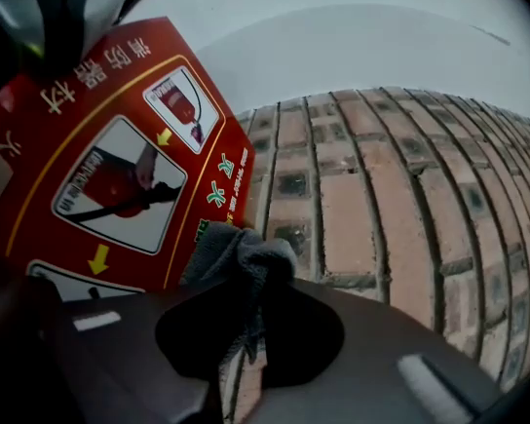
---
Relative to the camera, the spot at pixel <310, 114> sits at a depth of 9.3 in.
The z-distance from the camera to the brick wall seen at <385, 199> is 5.2 in.
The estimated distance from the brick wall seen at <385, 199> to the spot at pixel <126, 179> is 8.4 in.
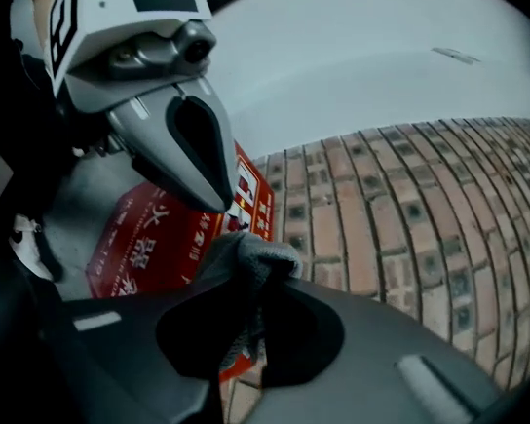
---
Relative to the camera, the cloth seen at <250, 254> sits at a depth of 4.0 in.
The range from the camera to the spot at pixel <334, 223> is 11.1 in.
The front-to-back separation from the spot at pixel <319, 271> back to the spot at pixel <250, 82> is 3.0 in.
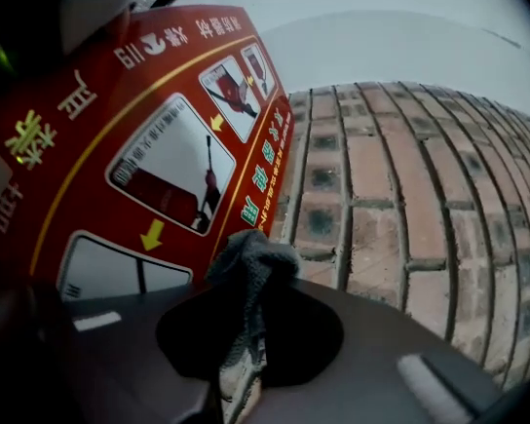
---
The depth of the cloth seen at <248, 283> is 3.6 in.
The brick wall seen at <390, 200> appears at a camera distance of 5.4 in.
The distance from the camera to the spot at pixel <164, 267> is 2.4 in.
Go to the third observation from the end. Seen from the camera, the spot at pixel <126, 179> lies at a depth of 2.3 in.
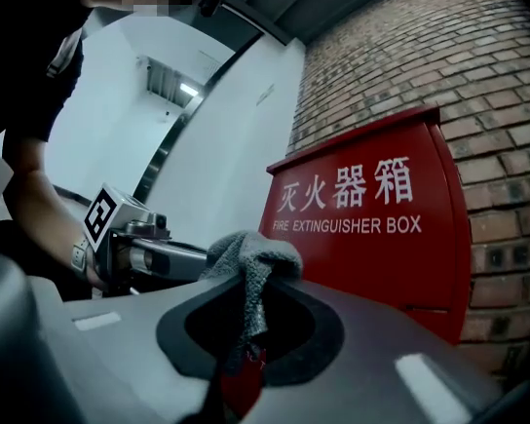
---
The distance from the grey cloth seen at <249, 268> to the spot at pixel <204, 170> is 24.6 in.
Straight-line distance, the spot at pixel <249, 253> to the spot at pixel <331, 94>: 33.1 in.
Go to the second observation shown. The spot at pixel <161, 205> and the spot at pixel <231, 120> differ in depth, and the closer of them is the spot at pixel <161, 205>.
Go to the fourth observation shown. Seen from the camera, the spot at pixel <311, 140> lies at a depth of 23.5 in.
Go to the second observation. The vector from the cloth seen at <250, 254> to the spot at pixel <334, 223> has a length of 9.1 in.
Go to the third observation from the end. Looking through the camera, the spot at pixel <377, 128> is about 13.5 in away.
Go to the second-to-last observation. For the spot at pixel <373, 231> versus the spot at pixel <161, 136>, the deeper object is the spot at pixel <373, 231>.
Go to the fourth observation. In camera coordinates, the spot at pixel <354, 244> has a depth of 6.6 in.
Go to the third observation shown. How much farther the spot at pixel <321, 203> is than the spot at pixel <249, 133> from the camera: 1.9 in.
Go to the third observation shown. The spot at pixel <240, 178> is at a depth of 4.3 in.
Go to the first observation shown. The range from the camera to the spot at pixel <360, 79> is 8.5 in.
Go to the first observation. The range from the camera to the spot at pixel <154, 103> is 2.6 in.
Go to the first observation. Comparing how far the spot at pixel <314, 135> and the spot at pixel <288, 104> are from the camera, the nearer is the spot at pixel <314, 135>.
